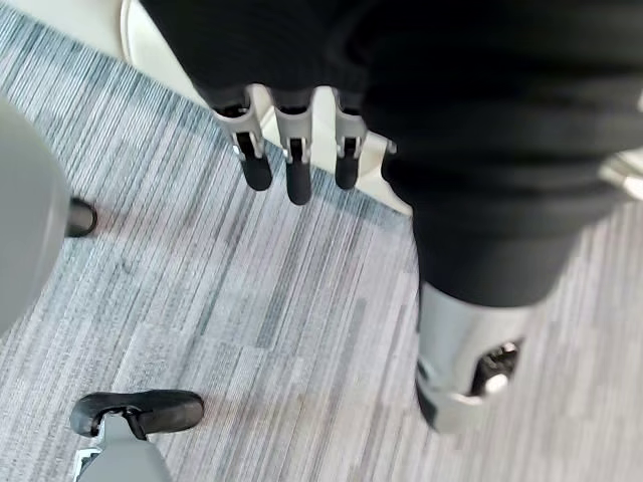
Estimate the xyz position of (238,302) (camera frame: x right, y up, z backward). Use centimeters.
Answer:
(-17.3, -9.9, -57.2)

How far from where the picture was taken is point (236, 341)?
56.8 cm

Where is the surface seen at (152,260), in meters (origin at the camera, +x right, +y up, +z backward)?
(-0.308, -0.018, -0.527)

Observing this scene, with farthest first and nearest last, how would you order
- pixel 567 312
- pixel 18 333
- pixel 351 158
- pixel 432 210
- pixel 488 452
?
1. pixel 567 312
2. pixel 488 452
3. pixel 18 333
4. pixel 351 158
5. pixel 432 210

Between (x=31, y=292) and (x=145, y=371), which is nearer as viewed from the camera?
(x=31, y=292)

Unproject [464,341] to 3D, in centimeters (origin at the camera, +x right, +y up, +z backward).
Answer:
(3.4, -2.3, -7.7)

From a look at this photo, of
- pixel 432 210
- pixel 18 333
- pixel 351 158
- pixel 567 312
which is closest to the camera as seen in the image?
pixel 432 210

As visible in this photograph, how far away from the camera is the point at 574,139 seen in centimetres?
5.1

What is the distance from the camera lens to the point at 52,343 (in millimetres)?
474

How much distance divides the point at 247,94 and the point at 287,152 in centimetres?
4.7

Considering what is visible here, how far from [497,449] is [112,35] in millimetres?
1283

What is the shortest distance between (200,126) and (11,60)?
10.62 inches

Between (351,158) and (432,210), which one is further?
(351,158)

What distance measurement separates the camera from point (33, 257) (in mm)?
177

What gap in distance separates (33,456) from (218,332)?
31.3cm

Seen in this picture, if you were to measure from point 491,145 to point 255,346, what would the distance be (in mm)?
589

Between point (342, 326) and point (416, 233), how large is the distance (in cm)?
60.9

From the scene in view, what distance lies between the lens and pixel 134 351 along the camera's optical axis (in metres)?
0.513

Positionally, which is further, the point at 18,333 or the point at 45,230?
the point at 18,333

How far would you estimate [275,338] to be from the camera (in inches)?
23.48

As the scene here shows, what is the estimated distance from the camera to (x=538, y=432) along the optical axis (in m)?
1.006

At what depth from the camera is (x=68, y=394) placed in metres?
0.479

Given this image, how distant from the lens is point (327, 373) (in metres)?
0.640
